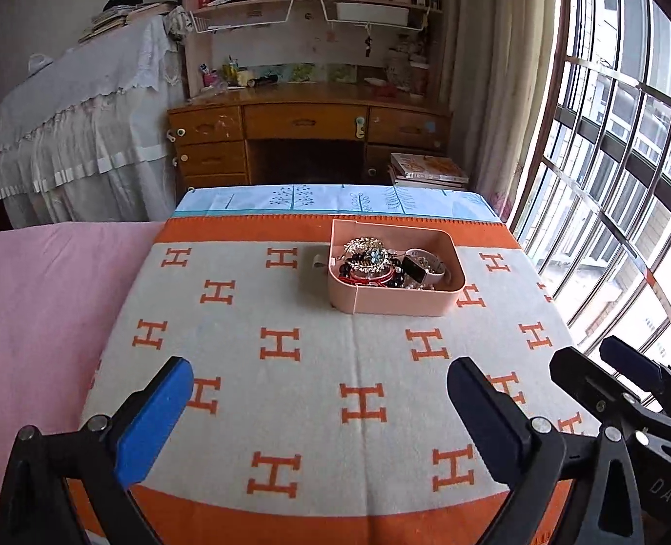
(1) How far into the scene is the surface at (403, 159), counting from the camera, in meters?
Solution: About 0.986 m
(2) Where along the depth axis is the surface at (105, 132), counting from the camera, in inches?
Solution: About 36.4 in
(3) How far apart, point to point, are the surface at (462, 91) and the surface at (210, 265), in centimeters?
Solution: About 112.9 cm
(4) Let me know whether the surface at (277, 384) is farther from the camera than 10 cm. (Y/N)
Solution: Y
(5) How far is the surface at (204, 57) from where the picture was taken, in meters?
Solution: About 1.144 m
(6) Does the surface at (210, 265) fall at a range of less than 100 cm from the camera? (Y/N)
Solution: Y
